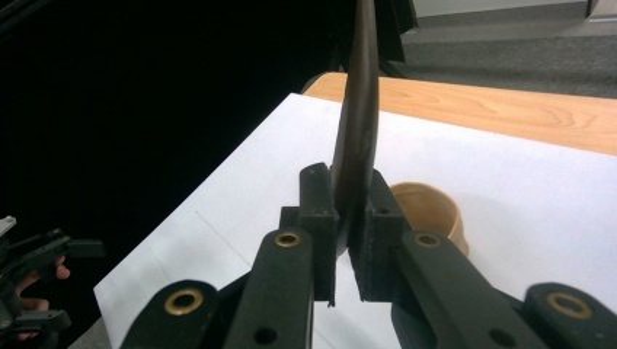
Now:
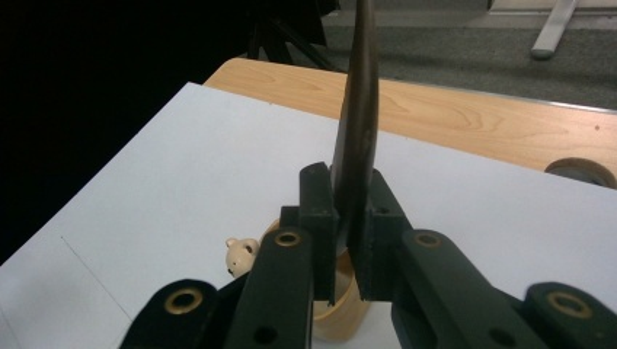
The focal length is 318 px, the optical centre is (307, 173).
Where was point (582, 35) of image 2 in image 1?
out of view
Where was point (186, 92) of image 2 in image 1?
[290, 101]
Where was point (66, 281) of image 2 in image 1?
[202, 243]
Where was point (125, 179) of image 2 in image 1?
[243, 169]
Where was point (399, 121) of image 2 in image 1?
[486, 120]
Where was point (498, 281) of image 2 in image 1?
[588, 252]
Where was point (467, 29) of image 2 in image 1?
[560, 39]
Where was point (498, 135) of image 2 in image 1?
[591, 131]
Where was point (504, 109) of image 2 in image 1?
[598, 108]
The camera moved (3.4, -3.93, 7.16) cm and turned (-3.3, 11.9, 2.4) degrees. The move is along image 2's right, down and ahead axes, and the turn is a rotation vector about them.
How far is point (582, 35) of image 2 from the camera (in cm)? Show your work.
Match in image 1: out of view, so can't triangulate
Estimated depth: about 113.4 cm
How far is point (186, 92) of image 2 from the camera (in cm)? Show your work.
Match in image 1: (290, 101)
Lens distortion: small
Corrected for the turn = (290, 101) rotated by (3.3, -11.9, -2.4) degrees = (218, 81)
Parallax in x = 218 - 186 = 32 px
Pixels from centre = 218 - 307 = -89 px
Depth = (focal length * move right - pixels from centre * move ahead) / parallax = (318 * 3.4 - (-89) * 7.16) / 32 = (1081.2 - (-637.24)) / 32 = 1718.44 / 32 = 53.7 cm
